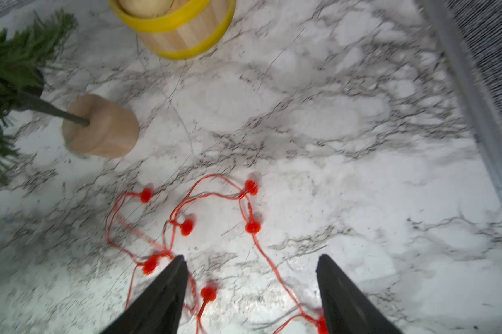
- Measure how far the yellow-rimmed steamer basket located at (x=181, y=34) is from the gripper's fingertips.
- Roughly 10.5 inches
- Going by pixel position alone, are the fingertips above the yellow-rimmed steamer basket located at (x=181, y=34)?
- No
